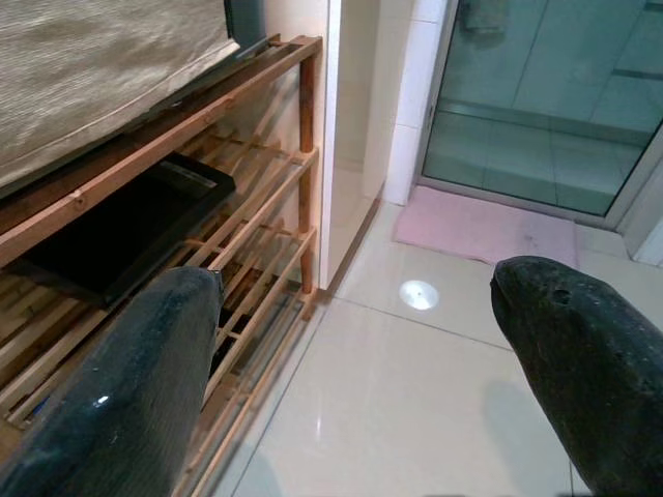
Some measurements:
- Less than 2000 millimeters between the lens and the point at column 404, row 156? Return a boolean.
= true
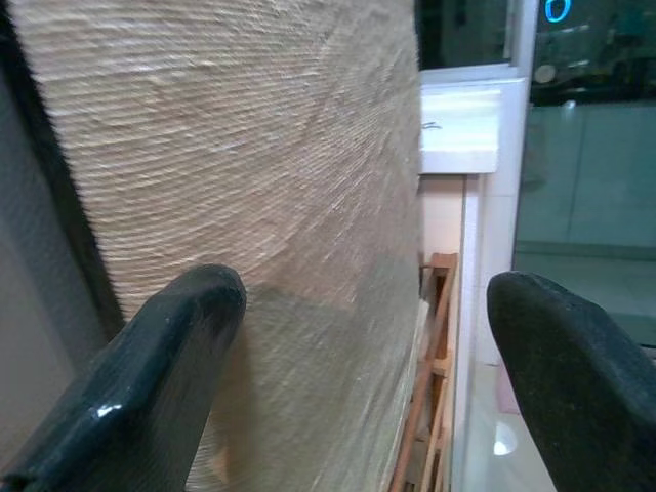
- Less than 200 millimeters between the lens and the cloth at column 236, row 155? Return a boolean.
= true
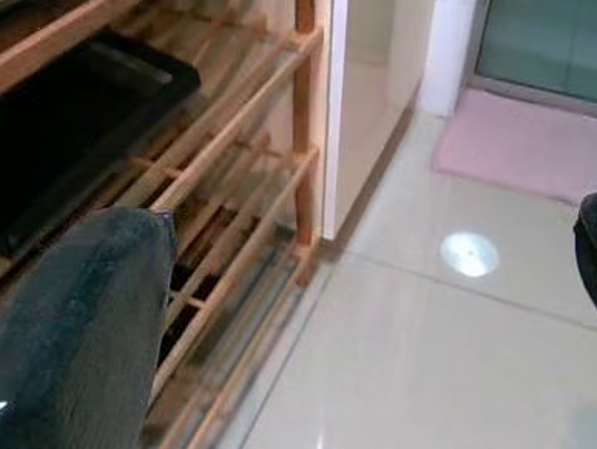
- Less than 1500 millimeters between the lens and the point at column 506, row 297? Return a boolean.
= true
